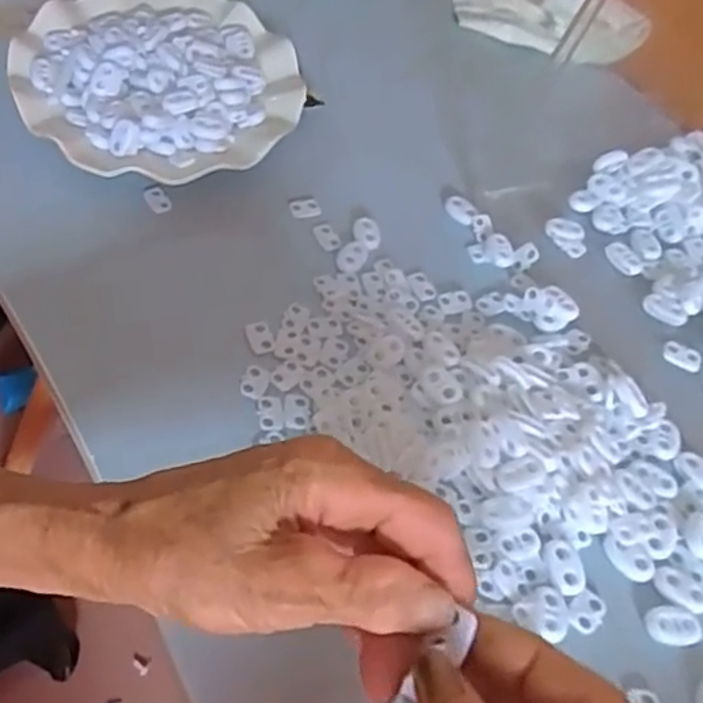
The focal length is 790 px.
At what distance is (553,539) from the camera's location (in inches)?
15.14

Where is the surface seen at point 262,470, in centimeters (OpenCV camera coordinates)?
(-2.9, 3.7, 25.4)

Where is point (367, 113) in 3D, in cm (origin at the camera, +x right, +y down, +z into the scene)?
(0.8, -15.7, 52.2)

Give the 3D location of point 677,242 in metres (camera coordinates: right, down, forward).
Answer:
(0.186, -0.067, 0.515)

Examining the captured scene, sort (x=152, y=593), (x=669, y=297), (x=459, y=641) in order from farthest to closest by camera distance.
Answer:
(x=669, y=297) > (x=459, y=641) > (x=152, y=593)

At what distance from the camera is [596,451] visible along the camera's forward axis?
408 mm

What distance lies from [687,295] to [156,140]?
1.022ft

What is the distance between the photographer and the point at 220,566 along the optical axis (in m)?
0.239

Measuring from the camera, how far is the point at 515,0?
0.646 meters

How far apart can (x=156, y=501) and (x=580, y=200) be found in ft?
1.183

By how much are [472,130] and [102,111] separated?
244 millimetres

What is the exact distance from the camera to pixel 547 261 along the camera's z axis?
1.585 feet

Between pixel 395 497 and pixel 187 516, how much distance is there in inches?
2.57

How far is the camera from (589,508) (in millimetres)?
393

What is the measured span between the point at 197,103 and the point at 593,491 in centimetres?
29.7

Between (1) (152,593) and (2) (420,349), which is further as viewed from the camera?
(2) (420,349)

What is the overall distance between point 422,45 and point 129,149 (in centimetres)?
25.6

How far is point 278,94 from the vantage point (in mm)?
501

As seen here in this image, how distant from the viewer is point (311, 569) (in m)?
0.243

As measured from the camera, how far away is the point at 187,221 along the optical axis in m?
0.450

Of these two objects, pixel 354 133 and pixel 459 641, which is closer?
pixel 459 641

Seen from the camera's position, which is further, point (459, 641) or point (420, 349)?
point (420, 349)

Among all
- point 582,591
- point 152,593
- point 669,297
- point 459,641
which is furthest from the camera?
point 669,297
